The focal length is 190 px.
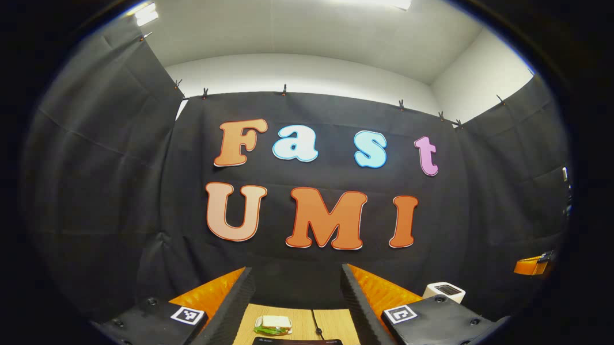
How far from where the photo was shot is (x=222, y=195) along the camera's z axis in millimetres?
858

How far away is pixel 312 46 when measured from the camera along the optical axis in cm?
168.9

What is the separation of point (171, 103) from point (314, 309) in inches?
63.64

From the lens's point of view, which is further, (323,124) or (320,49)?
(320,49)

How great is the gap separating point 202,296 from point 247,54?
7.936 feet

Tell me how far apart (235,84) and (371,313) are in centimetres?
194.5

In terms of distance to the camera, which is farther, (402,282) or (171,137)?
(171,137)

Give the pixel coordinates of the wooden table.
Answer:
[336,324]

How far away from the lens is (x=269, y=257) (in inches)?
30.12

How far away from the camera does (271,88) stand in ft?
4.151

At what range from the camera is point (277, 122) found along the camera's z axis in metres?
1.038

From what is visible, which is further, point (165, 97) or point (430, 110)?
point (430, 110)

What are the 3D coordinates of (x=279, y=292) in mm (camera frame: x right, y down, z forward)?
(-126, 668, 711)

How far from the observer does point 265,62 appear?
163.7 centimetres

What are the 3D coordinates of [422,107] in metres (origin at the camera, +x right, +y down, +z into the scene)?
(1.378, -0.893, 1.744)

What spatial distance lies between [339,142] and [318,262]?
28.07 inches

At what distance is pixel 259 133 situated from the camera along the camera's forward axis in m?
1.006

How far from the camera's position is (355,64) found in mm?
1798
